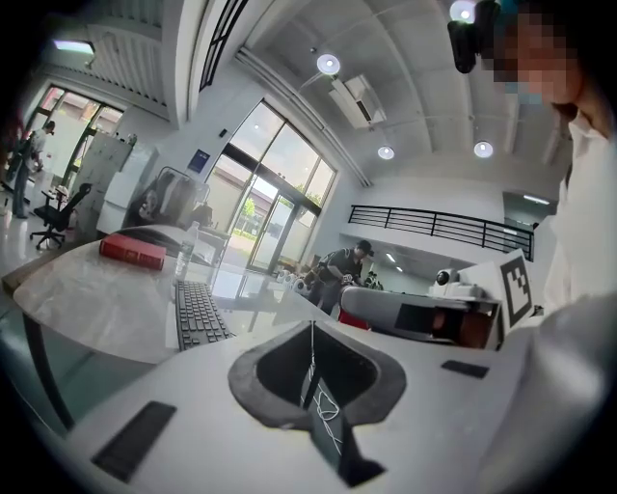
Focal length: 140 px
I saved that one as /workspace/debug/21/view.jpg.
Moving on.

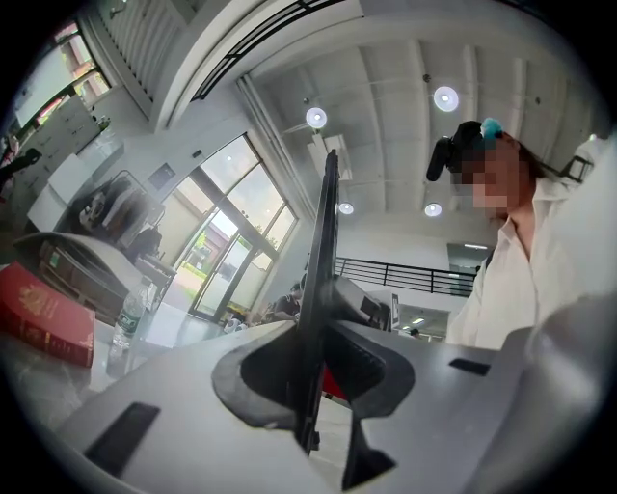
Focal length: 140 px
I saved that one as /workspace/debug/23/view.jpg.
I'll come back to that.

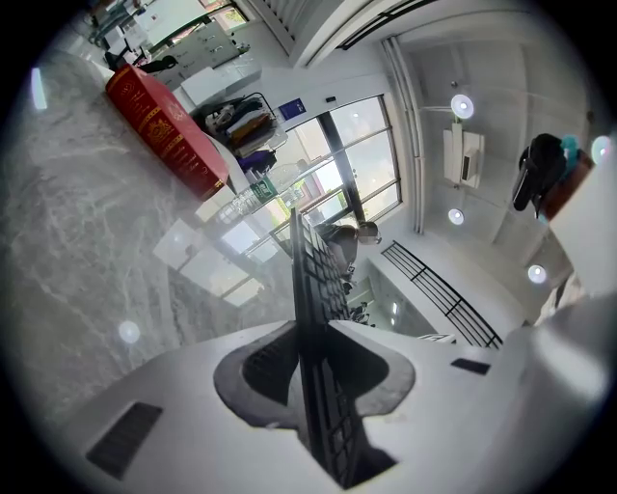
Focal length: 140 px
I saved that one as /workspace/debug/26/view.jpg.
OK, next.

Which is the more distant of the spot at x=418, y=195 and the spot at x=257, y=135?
The spot at x=418, y=195.
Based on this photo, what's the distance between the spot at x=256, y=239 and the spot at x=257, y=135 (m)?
2.41 m.
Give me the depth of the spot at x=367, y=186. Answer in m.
4.01 m.
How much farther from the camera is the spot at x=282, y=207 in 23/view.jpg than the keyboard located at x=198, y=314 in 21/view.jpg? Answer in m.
4.83 m.
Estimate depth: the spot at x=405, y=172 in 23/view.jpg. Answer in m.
4.20 m.
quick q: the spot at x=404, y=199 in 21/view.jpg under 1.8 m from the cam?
No.
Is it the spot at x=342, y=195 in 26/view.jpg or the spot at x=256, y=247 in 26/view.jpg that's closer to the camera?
The spot at x=256, y=247 in 26/view.jpg.
